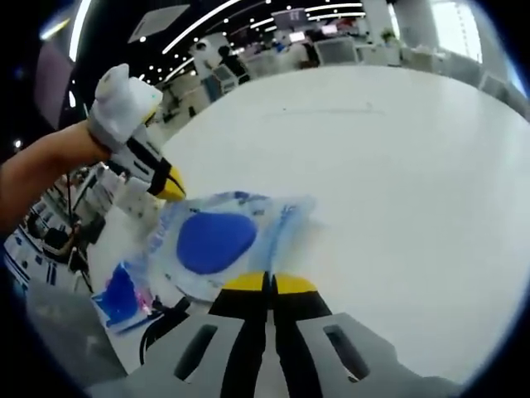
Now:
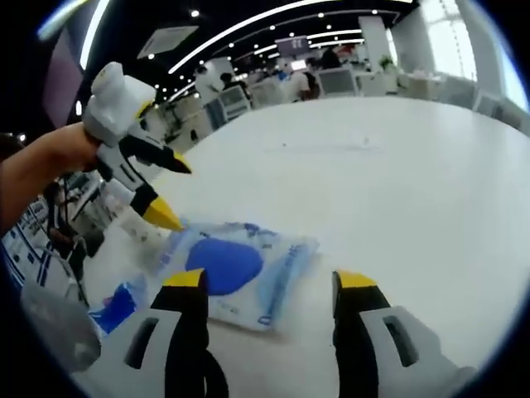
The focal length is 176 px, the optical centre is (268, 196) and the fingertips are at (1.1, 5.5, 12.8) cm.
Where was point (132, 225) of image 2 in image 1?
[127, 202]
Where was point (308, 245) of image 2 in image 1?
[302, 205]
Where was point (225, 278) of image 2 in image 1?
[218, 253]
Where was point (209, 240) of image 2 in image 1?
[199, 215]
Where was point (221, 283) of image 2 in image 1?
[214, 260]
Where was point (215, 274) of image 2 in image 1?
[207, 249]
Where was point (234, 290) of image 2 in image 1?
[228, 265]
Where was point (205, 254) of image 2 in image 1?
[197, 228]
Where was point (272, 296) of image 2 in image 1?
[267, 268]
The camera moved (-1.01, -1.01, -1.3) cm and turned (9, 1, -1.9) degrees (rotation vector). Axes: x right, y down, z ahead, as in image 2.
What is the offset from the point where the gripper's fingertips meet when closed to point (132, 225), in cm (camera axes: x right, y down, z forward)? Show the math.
In image 1: (127, 202)
Lens distortion: too large to triangulate
Estimated depth ≈ 21.4 cm
Right of the camera ≈ -21.5 cm
Down from the camera ≈ 4.6 cm
From the fingertips = (right, down, depth) - fingertips = (-21.5, 4.6, 21.4) - (1.1, 5.5, 12.8) = (-22.6, -0.9, 8.6) cm
Would the fingertips close on that exact spot? no
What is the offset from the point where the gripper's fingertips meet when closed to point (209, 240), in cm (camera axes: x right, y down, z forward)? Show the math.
In image 1: (199, 215)
Lens distortion: too large to triangulate
Estimated depth ≈ 22.7 cm
Right of the camera ≈ -8.1 cm
Down from the camera ≈ 6.0 cm
From the fingertips = (right, down, depth) - fingertips = (-8.1, 6.0, 22.7) - (1.1, 5.5, 12.8) = (-9.2, 0.5, 9.9) cm
Would the fingertips close on that exact spot? no
